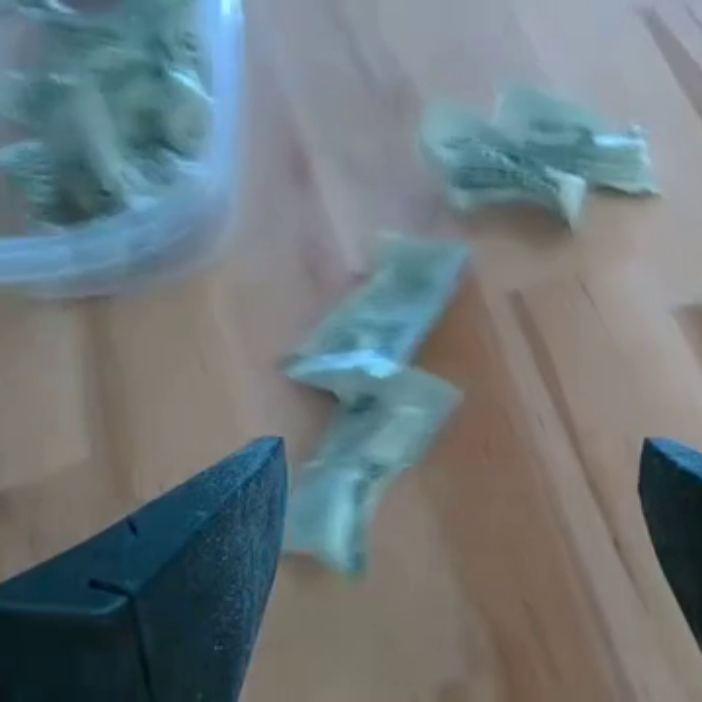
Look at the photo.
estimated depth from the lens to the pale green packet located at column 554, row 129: 20 cm
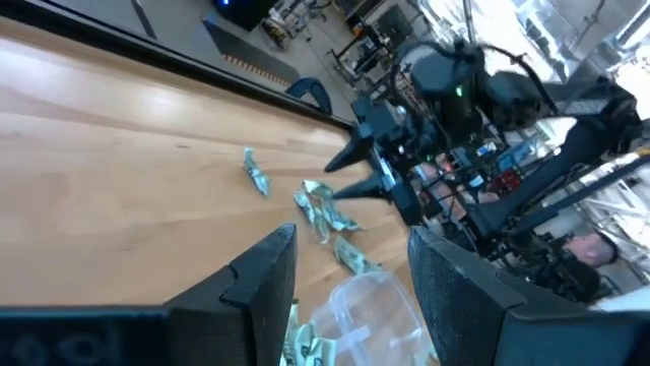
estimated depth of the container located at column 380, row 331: 36 cm
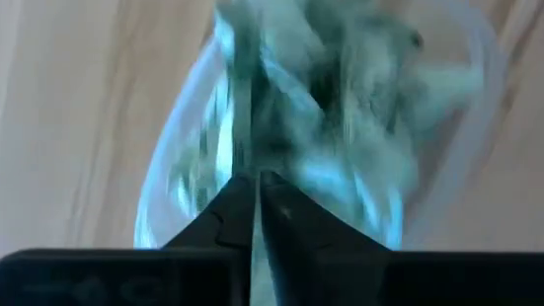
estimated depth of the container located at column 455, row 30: 15 cm
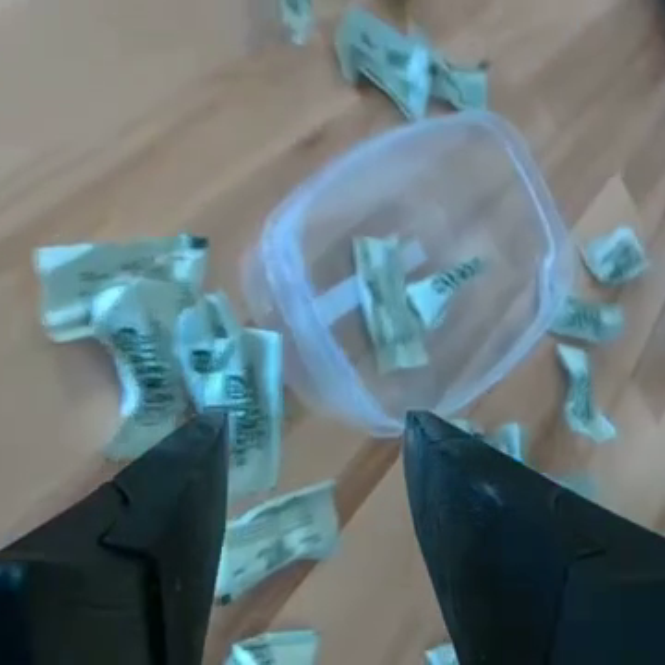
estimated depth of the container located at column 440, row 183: 30 cm
